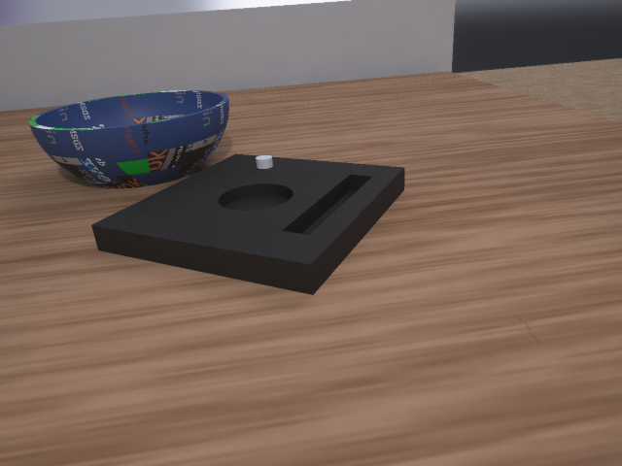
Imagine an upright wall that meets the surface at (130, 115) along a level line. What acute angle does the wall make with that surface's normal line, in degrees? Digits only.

70

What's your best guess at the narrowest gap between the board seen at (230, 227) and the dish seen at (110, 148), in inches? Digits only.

0.7

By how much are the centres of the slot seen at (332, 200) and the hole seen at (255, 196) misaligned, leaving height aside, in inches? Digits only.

1.7

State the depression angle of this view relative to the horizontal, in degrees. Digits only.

25

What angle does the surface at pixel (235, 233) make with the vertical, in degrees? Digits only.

90

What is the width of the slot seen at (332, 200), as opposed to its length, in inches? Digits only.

0.6

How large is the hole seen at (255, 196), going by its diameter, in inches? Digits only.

1.6

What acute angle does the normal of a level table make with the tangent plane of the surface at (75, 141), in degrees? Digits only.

9

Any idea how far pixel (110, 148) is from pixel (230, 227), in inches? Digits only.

4.9

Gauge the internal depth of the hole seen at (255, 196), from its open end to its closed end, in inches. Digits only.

0.3

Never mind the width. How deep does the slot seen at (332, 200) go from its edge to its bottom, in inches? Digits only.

0.4

